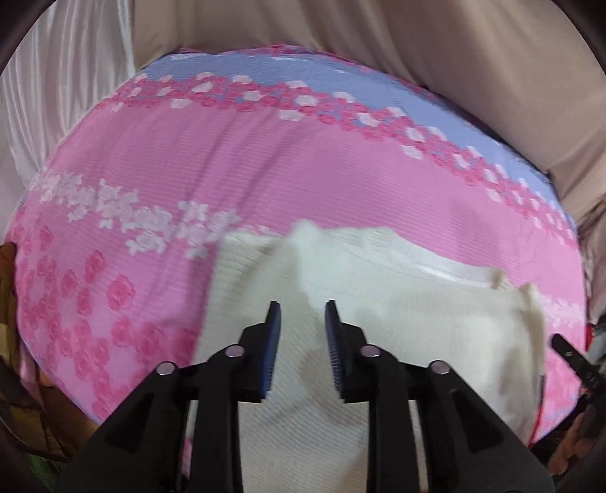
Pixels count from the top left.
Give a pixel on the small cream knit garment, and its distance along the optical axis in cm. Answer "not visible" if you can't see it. column 398, row 303, 19.0 centimetres
